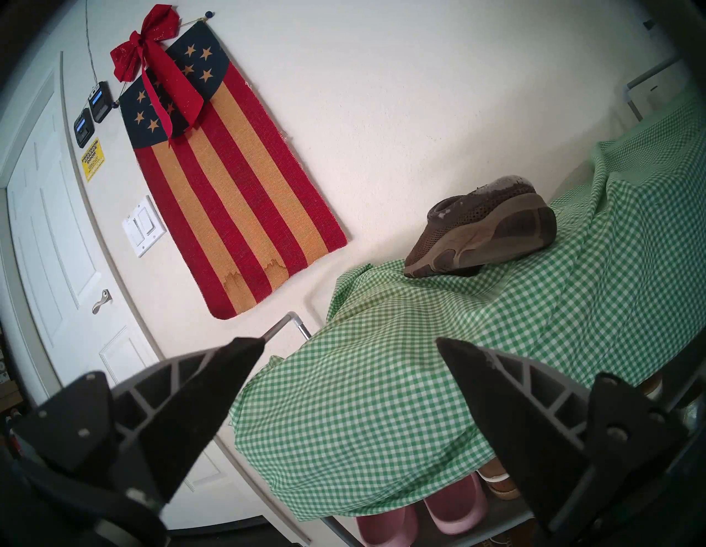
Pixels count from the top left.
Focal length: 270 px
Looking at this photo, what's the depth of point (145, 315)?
Around 64.4 centimeters.
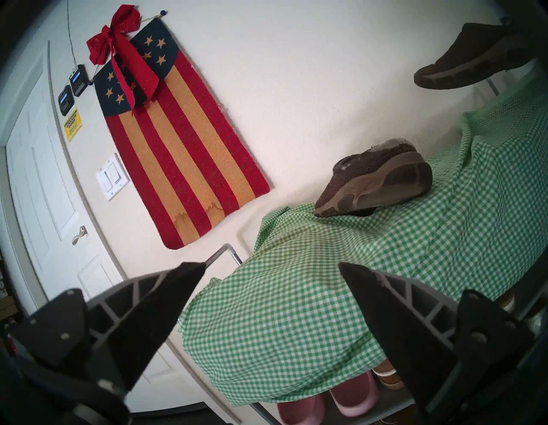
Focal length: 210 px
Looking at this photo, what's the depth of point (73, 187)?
Around 64.1 centimeters.
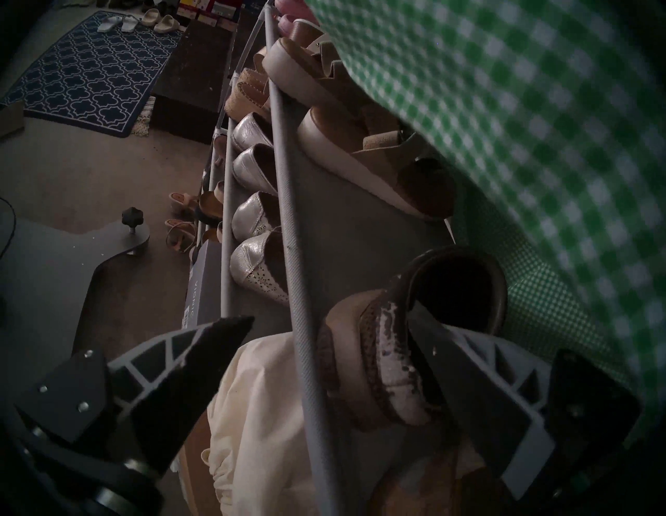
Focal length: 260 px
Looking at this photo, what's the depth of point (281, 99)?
Around 25.8 centimeters.
